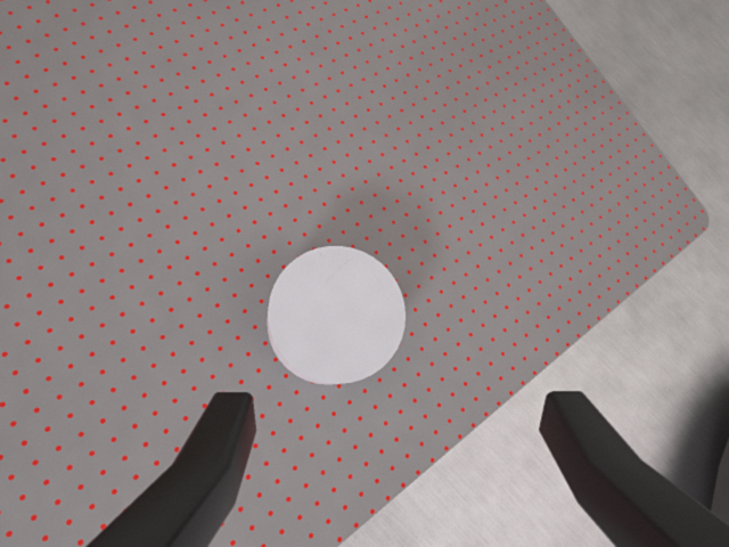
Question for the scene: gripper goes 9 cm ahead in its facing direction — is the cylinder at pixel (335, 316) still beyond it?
No

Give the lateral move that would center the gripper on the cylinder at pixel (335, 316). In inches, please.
left by 0.7

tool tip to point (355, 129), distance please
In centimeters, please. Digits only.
15.8

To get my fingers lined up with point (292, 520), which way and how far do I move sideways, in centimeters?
left by 3.5

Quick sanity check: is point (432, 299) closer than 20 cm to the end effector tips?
Yes

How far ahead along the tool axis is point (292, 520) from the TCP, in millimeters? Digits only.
39

